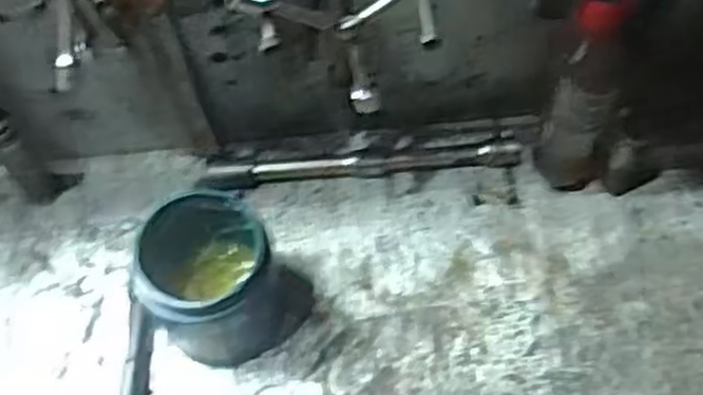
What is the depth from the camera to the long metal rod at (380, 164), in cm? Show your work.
Opposite edges: (200, 177), (522, 155)
True size parallel to the image plane ≈ 26.2 cm
Size in the image = sqrt((522 - 200)^2 + (177 - 155)^2) = 323 px
Focal length ≈ 820 px
Depth = focal length * true size / size in the image = 820 * 26.2 / 323 = 66.5 cm
